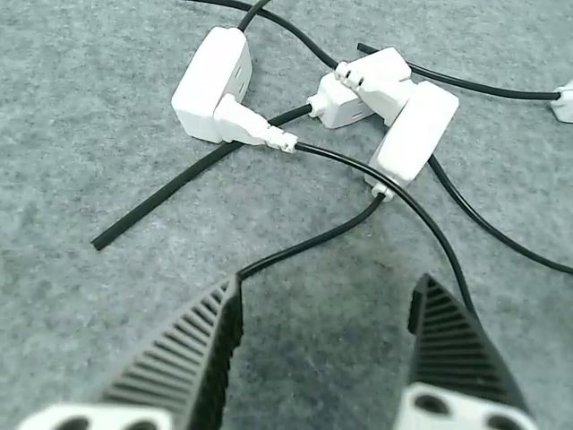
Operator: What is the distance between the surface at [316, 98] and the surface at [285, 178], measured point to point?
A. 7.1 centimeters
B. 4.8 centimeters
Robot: B
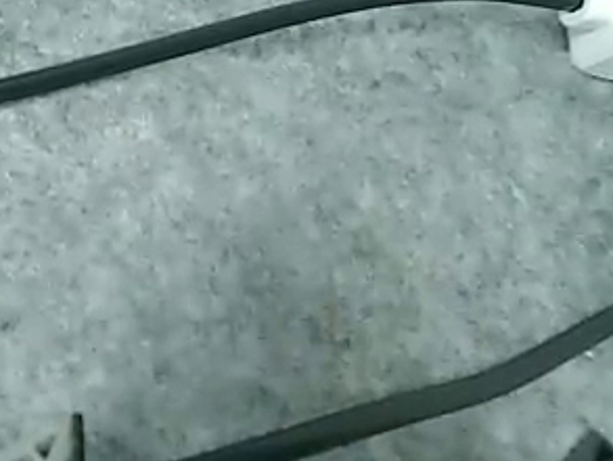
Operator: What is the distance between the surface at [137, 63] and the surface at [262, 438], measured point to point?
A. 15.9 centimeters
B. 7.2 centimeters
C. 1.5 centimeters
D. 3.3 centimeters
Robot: B
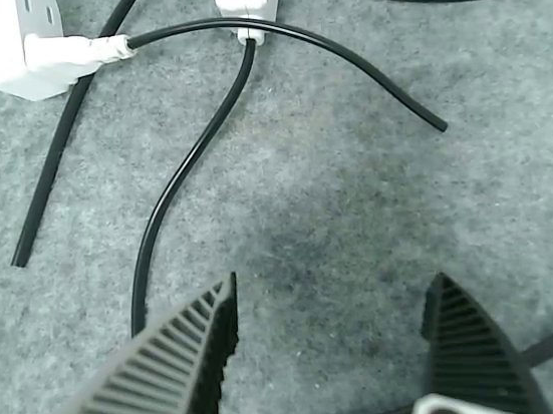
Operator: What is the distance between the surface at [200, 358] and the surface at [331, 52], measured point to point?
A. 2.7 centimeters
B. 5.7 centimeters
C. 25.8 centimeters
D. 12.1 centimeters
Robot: D
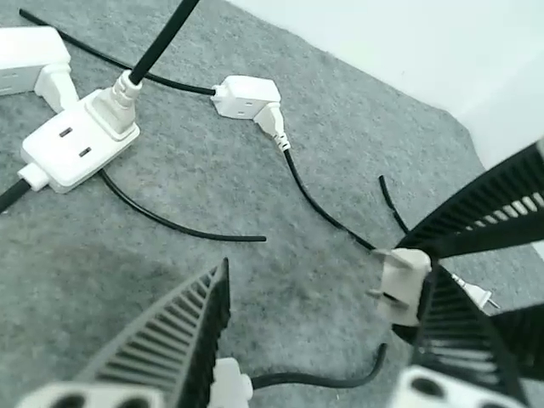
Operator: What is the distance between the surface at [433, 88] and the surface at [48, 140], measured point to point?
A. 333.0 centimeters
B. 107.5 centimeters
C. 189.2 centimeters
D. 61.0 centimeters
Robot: D
